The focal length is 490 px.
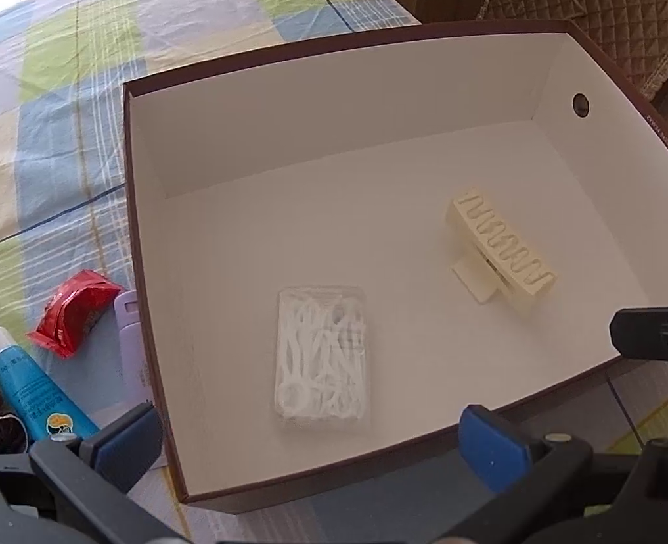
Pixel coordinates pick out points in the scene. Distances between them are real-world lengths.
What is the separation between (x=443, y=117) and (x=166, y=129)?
217 mm

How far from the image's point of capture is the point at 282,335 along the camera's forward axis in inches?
11.24

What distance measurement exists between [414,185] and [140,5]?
1.362 ft

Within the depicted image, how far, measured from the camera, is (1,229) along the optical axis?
0.344 metres

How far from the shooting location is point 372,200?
0.362m

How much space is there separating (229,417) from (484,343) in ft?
0.557

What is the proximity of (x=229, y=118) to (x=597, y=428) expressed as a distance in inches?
12.77

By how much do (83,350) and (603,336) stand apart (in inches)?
14.36

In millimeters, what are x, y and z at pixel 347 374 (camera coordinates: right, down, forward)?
(8, 58, 273)

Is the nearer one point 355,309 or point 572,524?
point 572,524

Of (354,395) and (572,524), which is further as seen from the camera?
(354,395)

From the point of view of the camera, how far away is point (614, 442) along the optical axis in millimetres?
280

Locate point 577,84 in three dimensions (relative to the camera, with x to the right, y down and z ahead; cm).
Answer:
(19.7, -15.2, 34.0)

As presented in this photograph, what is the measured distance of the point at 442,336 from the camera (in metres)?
0.313

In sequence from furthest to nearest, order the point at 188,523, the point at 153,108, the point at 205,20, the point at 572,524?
the point at 205,20, the point at 153,108, the point at 188,523, the point at 572,524

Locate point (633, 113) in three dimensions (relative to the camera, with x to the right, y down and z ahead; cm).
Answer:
(21.7, -11.6, 29.3)

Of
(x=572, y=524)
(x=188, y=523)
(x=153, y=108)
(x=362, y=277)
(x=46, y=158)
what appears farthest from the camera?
(x=46, y=158)

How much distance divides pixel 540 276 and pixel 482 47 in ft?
0.565

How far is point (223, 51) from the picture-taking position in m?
0.455

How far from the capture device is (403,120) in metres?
0.370

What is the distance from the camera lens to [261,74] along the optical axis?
0.955ft

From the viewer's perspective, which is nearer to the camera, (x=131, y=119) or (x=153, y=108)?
(x=131, y=119)

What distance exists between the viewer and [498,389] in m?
0.297
